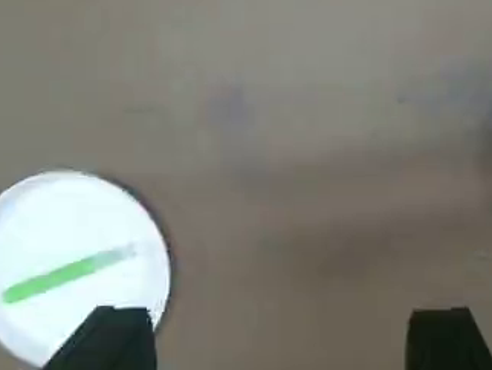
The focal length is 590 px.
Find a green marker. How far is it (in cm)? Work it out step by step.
Position in the image: (31, 288)
Opposite edges: (3, 297), (132, 249)
Apparent span = √((132 − 3)² + (297 − 249)²) = 138 px
Physical span ≈ 13.1 cm
Distance from the camera = focal length × physical span / apparent span = 590 × 13.1 / 138 = 56.0 cm
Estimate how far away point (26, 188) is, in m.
0.53
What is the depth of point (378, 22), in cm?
52.3
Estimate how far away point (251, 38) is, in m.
0.53
